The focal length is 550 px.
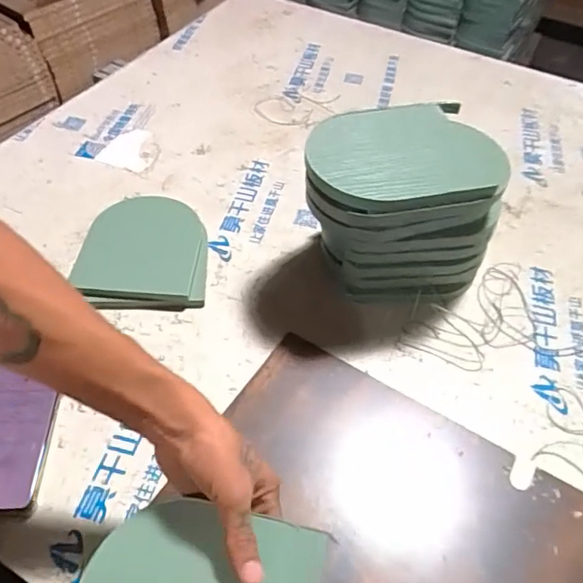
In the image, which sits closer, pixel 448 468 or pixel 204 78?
pixel 448 468

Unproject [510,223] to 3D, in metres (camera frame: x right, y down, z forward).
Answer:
(0.315, -0.097, 0.789)

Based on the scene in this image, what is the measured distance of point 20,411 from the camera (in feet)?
1.847

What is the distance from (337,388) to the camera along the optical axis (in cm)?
60.7

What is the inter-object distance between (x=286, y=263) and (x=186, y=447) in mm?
365

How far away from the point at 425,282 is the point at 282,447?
0.858 feet

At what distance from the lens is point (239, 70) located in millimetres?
1037

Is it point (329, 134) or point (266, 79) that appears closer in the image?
point (329, 134)

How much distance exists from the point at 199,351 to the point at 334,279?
0.194 metres

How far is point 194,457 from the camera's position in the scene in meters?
0.402

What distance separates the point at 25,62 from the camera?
4.163 ft

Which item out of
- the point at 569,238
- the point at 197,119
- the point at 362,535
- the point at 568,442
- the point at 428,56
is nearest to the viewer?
the point at 362,535

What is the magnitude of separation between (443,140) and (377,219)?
5.04 inches

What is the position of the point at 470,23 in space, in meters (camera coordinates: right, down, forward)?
(0.533, -0.798, 1.635)

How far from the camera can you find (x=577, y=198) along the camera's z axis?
829 millimetres

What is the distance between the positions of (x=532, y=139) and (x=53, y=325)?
2.725 feet

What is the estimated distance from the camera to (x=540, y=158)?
88.1cm

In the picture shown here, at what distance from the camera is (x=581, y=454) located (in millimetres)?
561

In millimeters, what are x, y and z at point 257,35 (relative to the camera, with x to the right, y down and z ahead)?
(-68, -509, 1089)

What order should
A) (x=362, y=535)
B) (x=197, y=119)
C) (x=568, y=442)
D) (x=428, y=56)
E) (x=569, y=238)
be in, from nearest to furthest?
(x=362, y=535)
(x=568, y=442)
(x=569, y=238)
(x=197, y=119)
(x=428, y=56)

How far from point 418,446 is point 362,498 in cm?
8.2

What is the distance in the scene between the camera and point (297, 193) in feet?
2.647

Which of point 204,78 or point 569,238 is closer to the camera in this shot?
point 569,238
